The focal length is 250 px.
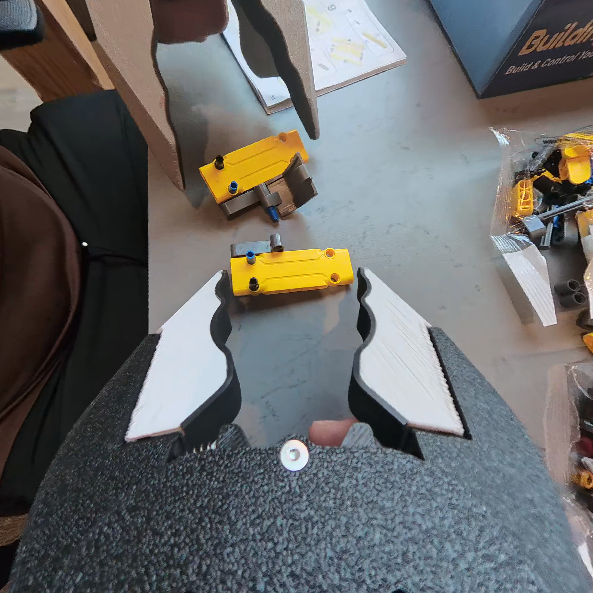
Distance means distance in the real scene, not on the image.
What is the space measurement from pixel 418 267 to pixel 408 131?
110mm

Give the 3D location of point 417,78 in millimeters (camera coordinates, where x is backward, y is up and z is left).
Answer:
(-202, 177, -98)

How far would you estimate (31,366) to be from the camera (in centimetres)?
22.0

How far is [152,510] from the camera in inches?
1.72

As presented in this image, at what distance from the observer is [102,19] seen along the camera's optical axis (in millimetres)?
103

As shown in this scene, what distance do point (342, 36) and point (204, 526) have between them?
318 millimetres

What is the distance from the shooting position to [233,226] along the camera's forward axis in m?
0.171

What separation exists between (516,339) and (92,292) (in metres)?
0.360

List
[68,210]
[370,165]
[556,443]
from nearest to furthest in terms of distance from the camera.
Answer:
[556,443], [370,165], [68,210]

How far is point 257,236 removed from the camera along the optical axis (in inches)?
6.63

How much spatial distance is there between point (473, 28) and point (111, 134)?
1.276 ft

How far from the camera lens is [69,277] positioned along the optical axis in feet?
0.822

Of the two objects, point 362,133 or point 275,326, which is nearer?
point 275,326

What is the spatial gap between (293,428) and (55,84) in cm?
107.5

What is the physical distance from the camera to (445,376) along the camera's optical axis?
7.4cm

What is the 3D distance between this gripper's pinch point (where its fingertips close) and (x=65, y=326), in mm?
244

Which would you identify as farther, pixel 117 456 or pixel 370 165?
pixel 370 165

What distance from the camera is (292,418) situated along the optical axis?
139mm

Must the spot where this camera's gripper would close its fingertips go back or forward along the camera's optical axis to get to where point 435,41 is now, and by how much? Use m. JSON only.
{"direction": "forward", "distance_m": 0.059}

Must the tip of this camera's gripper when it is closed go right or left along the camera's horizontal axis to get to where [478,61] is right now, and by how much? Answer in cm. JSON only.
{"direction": "right", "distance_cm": 13.7}

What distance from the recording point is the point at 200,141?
190mm

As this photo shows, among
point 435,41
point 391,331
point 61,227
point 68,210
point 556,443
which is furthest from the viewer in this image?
point 68,210

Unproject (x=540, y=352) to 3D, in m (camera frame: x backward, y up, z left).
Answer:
(-0.144, -0.033, -0.142)

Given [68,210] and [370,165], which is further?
[68,210]

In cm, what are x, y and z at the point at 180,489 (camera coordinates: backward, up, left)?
(-4.6, -3.6, 2.2)

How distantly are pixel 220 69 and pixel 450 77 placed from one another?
189 mm

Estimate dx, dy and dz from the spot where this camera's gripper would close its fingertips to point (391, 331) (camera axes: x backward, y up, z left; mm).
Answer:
(62, -27, -35)
